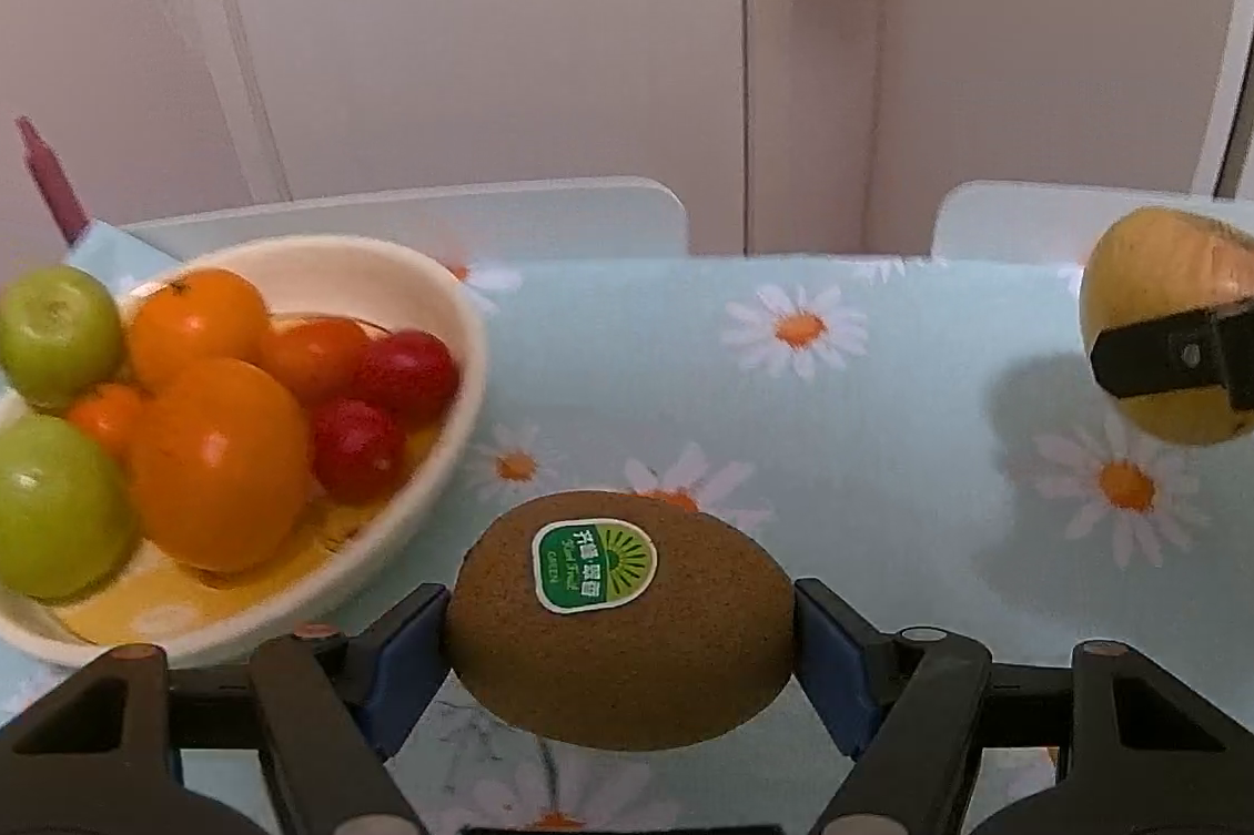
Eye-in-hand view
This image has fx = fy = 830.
Numbering the items starting from the image's left edge, which gets number 1, the apple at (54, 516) or the brown kiwi? Return JSON. Answer: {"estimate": "the apple"}
If you numbered the apple and the brown kiwi from right to left, which would get number 1: the brown kiwi or the apple? Return JSON. Answer: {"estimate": "the brown kiwi"}
Compared with panning right, does panning the camera left carry more or less chance of the bowl at (301, 271) blocking the middle of the view? Return JSON. Answer: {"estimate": "more"}
If the brown kiwi were moved to exactly where the apple is, would it look bigger in the photo? Return JSON. Answer: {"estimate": "no"}
Scanning sideways across the image, starting from which edge, left or right, would the bowl at (301, 271) turn up sooner? Return JSON. Answer: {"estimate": "left"}
